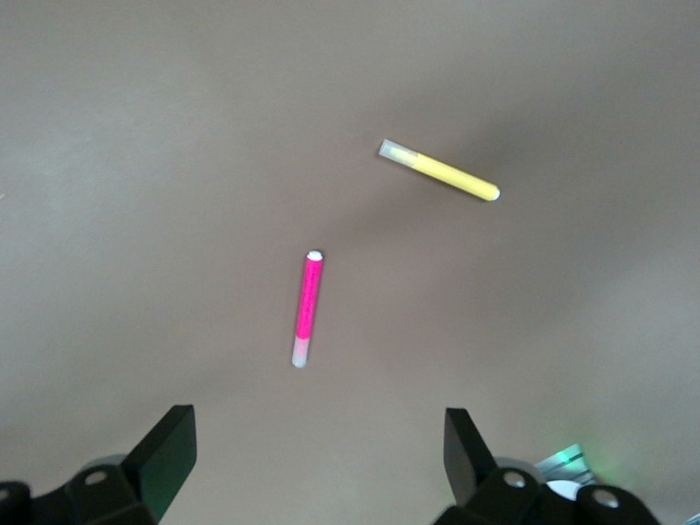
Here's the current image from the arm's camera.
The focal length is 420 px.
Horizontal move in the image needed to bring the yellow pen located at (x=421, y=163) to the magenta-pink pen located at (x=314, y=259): left.
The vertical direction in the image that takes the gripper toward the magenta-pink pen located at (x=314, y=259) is up.
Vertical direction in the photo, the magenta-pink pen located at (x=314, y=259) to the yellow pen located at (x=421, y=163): up.
